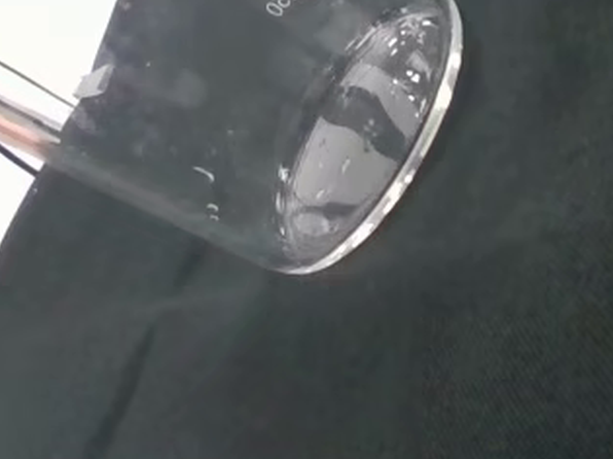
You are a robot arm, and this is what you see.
Seen from the camera, of pixel (277, 337) and pixel (325, 436) the further one is pixel (277, 337).
Looking at pixel (386, 401) and pixel (117, 224), what sits nearer the lens is pixel (386, 401).
The camera sees pixel (528, 421) at a depth of 144 mm.
A straight line from pixel (325, 436) to pixel (528, 421) would be 49 mm long.
The segment joining pixel (580, 129) and pixel (277, 337) has a length of 78 mm.
The distance between the lens and pixel (580, 129) is 162 mm.
